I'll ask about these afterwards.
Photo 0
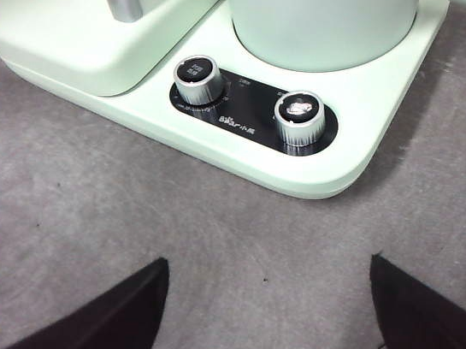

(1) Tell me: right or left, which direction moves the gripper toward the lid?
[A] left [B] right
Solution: A
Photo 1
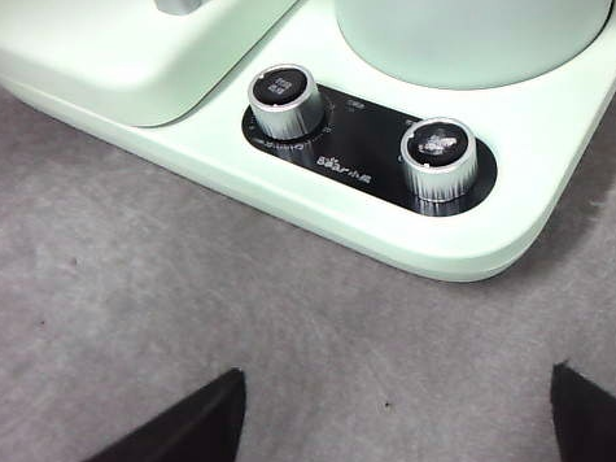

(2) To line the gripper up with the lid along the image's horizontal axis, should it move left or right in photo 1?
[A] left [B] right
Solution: A
